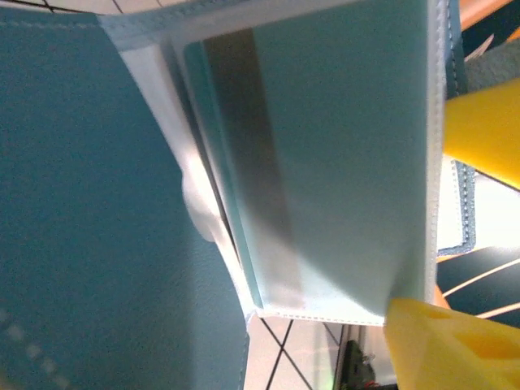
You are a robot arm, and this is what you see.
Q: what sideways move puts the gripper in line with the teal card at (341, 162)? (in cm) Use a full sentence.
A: The side offset from the fingertips to the teal card at (341, 162) works out to 2.2 cm to the right.
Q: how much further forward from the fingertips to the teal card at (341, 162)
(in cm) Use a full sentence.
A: Depth-wise, along the approach, the teal card at (341, 162) lies in front of the fingers by 1.7 cm.
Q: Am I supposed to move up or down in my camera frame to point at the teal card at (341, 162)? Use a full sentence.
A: From the wrist cam's viewpoint, getting the tool on the teal card at (341, 162) means going up.
